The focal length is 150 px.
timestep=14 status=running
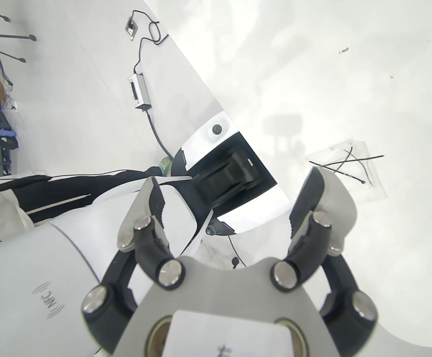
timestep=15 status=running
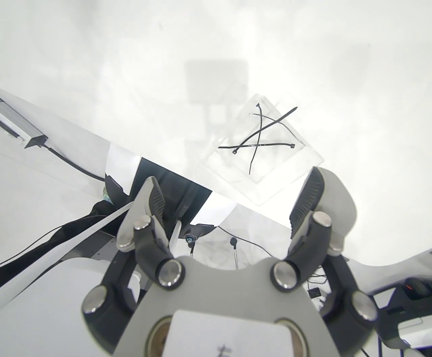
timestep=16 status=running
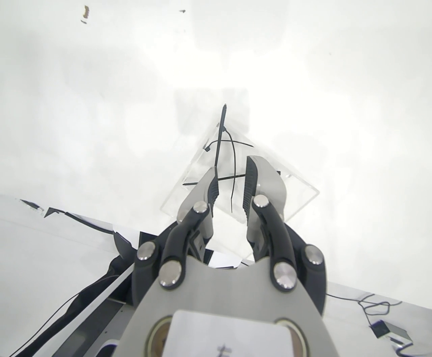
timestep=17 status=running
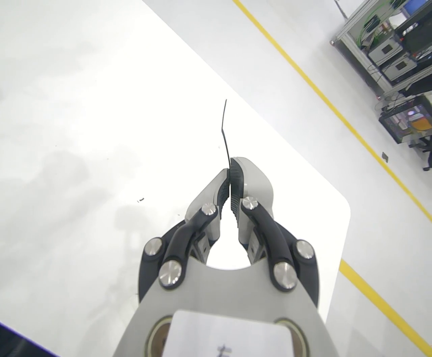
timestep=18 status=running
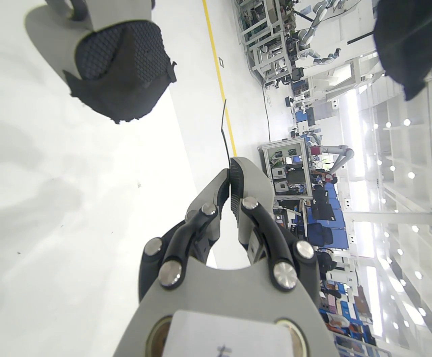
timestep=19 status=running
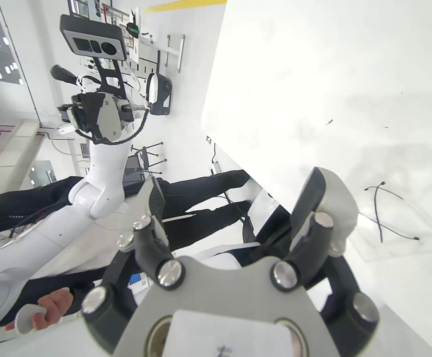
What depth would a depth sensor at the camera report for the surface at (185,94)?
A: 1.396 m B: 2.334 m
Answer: B
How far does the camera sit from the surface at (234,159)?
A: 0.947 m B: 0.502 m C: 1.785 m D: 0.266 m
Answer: B
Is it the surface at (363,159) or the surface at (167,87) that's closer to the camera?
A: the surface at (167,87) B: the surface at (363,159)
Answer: B
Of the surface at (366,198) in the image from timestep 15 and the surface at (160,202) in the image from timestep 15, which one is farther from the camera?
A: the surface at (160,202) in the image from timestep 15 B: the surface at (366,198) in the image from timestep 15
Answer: B
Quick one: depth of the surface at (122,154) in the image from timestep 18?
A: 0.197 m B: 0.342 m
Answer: B
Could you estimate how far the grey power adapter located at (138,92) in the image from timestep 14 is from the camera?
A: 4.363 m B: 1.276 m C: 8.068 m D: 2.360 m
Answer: B
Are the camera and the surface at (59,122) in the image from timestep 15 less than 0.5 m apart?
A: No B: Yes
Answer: A
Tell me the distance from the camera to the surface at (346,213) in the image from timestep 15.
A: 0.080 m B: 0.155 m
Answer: A
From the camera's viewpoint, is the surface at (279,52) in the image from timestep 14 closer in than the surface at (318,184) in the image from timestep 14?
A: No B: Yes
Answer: A
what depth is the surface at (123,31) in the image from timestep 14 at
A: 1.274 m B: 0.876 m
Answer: A
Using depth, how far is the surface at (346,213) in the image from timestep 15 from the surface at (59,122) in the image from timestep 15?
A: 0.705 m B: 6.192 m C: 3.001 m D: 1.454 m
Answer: D
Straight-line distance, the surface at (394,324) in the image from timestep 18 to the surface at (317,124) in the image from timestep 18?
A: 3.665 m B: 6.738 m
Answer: B
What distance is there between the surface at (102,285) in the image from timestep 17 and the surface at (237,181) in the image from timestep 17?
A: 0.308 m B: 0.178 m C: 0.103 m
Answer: A
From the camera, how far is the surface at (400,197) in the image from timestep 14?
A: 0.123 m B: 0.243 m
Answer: B
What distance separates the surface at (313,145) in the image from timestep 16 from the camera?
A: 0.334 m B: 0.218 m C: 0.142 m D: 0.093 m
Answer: C
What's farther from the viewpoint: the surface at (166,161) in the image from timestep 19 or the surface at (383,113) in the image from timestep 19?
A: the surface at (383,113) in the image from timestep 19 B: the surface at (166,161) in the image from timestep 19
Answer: B
